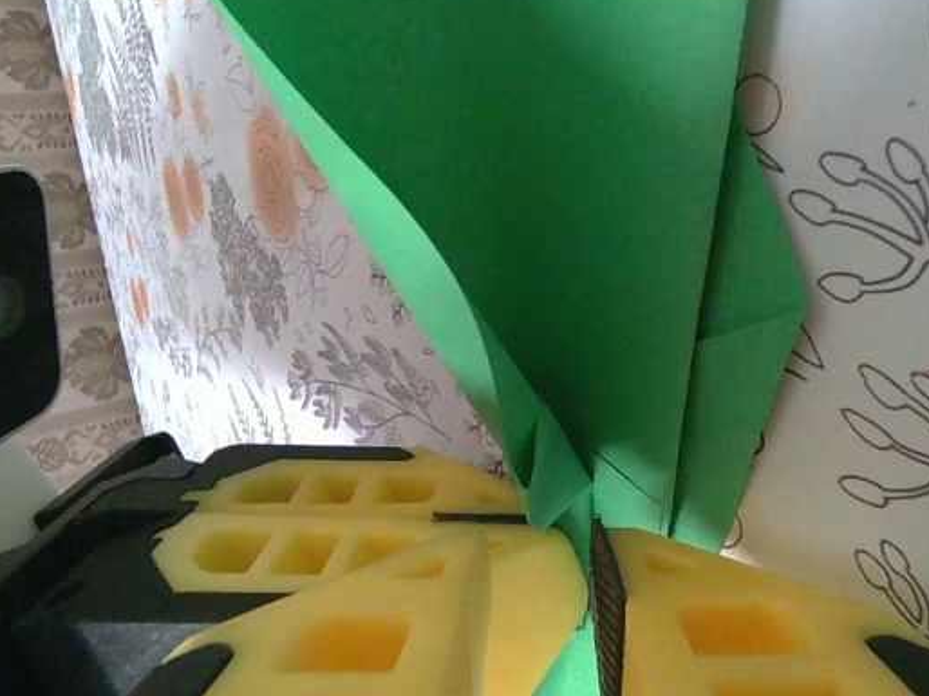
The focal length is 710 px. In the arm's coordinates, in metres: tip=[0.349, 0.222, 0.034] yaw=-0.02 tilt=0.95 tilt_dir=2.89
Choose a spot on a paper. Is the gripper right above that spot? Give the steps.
Paper: pixel (492, 44)
Spot straight below the gripper: (646, 513)
Offset right in the image ≈ -0.024 m
Offset up in the image ≈ 0.068 m
Image right, in the arm's axes = (cos(yaw), sin(yaw)) = (cos(-0.02), sin(-0.02)) = (1.000, -0.020)
Image up, in the arm's axes = (-sin(yaw), cos(yaw)) = (0.020, 1.000)
Move = offset right × image right + offset up × image up = -0.024 × (1.000, -0.020) + 0.068 × (0.020, 1.000) = (-0.023, 0.068) m
Goal = tip + move = (0.349, 0.222) + (-0.023, 0.068) = (0.326, 0.290) m
Distance to move = √((-0.023)² + 0.068²) = 0.072 m
Lined up (within 0.02 m)? 0.072 ≥ 0.02, so no
